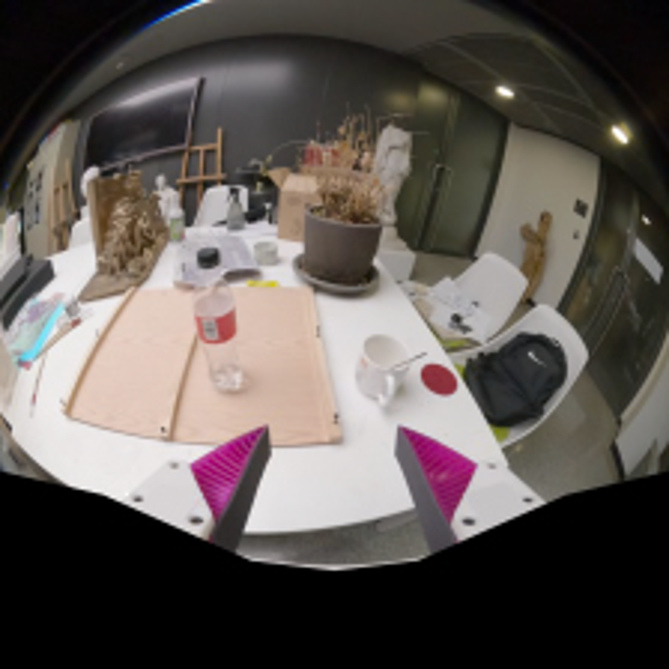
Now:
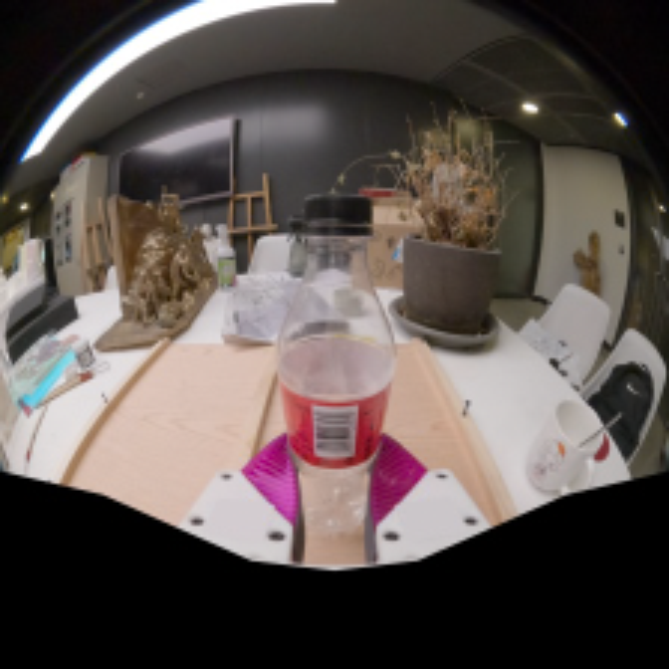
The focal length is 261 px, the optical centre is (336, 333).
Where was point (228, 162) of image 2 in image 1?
[187, 117]
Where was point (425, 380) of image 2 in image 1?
[302, 314]
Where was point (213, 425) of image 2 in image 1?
[168, 340]
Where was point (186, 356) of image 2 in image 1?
[149, 298]
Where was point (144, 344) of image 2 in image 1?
[118, 292]
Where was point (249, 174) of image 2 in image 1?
[206, 127]
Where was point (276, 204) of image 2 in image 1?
[226, 155]
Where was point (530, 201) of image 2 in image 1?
[484, 170]
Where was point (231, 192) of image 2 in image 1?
[187, 145]
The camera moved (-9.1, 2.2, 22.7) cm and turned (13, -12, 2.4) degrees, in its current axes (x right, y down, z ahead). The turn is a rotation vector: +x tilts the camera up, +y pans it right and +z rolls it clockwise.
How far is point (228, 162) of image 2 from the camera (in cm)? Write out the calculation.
In image 1: (187, 117)
Lens distortion: too large to triangulate
Depth by eye ~ 187.6 cm
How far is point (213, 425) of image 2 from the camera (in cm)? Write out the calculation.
In image 1: (168, 340)
Lens distortion: too large to triangulate
Depth by eye ~ 30.4 cm
